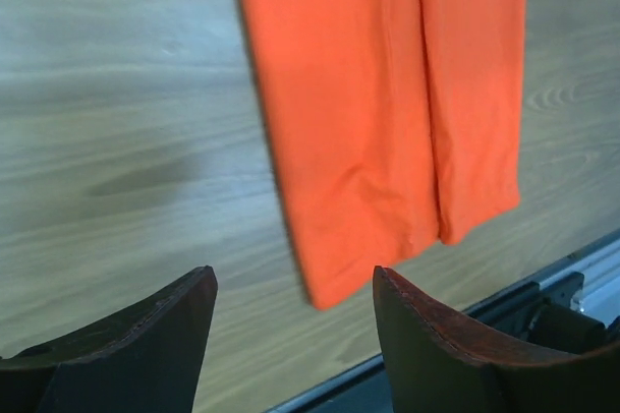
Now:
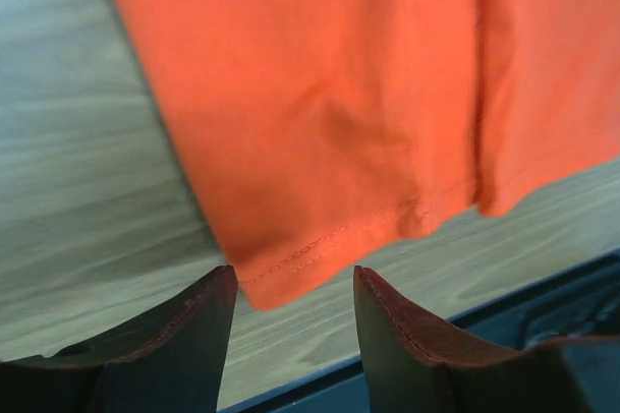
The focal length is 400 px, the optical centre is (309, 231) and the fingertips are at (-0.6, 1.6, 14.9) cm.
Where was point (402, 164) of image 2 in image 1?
[399, 211]
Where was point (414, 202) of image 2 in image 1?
[407, 235]
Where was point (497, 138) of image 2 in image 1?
[448, 195]
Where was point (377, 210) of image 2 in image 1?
[387, 241]
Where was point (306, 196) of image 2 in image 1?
[348, 233]
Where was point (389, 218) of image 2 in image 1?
[393, 246]
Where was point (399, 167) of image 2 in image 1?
[398, 213]
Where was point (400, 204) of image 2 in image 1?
[399, 237]
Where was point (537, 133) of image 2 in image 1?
[468, 193]
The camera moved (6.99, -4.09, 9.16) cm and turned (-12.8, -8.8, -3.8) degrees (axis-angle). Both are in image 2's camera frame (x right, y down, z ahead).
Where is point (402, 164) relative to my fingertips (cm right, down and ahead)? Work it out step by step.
Same point in image 1: (399, 211)
Lens distortion: small
With the camera's turn undone = (399, 211) rotated by (12.8, 8.8, 3.8) degrees = (476, 124)
Parallax in x = 476 - 402 = 74 px
Pixels from centre = 476 - 309 = 167 px
Depth = (focal length × move right - pixels from centre × move ahead) / parallax = (400 × 6.99 - 167 × 9.16) / 74 = (2796 - 1529.72) / 74 = 1266.28 / 74 = 17.1 cm
Right of the camera = (x - centre x) × depth / focal length = (402 - 309) × 17.1 / 400 = 4.0 cm
Down from the camera = (y - centre y) × depth / focal length = (164 - 231) × 17.1 / 400 = -2.9 cm
Offset = (right, down, depth) - fingertips = (4.0, -2.9, 17.1) - (-0.6, 1.6, 14.9) = (4.6, -4.5, 2.2) cm
Between the fingers? no
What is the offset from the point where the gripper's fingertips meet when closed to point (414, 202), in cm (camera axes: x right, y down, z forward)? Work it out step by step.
Same point in image 1: (407, 235)
Lens distortion: small
With the camera's turn undone = (407, 235) rotated by (12.8, 8.8, 3.8) degrees = (481, 151)
Parallax in x = 481 - 414 = 67 px
Pixels from centre = 481 - 309 = 172 px
Depth = (focal length × move right - pixels from centre × move ahead) / parallax = (400 × 6.99 - 172 × 9.16) / 67 = (2796 - 1575.52) / 67 = 1220.48 / 67 = 18.2 cm
Right of the camera = (x - centre x) × depth / focal length = (414 - 309) × 18.2 / 400 = 4.8 cm
Down from the camera = (y - centre y) × depth / focal length = (202 - 231) × 18.2 / 400 = -1.3 cm
Offset = (right, down, depth) - fingertips = (4.8, -1.3, 18.2) - (-0.6, 1.6, 14.9) = (5.4, -2.9, 3.3) cm
Between the fingers? no
